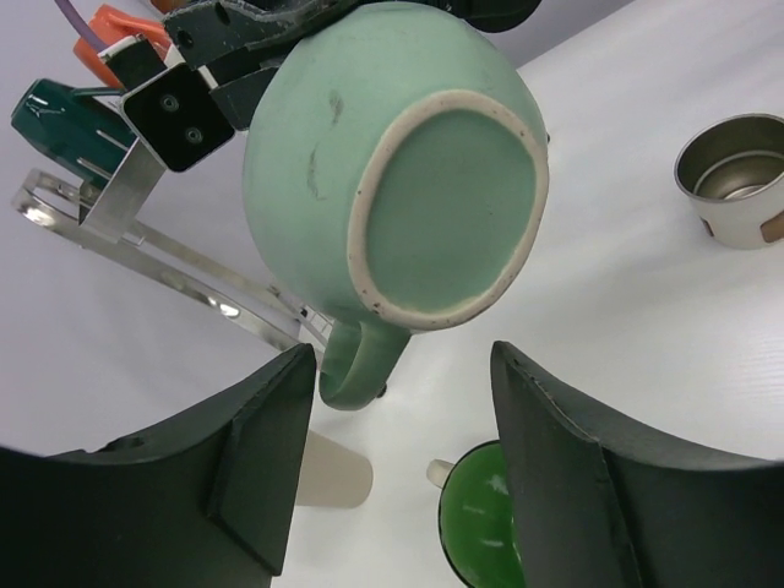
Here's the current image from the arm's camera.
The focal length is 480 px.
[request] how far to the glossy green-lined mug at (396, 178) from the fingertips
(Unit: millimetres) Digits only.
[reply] 74
